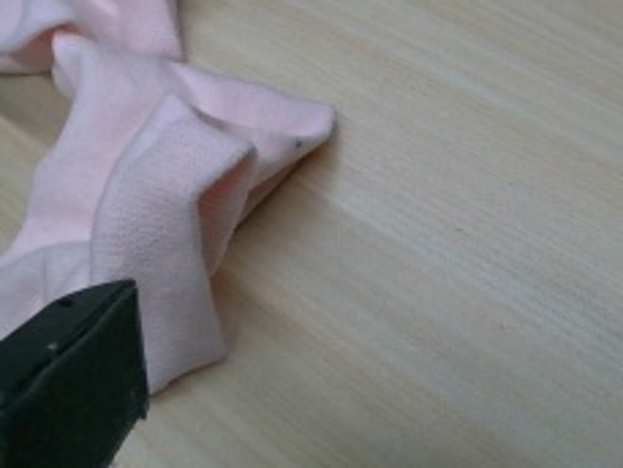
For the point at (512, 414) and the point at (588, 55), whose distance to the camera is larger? It would be the point at (588, 55).
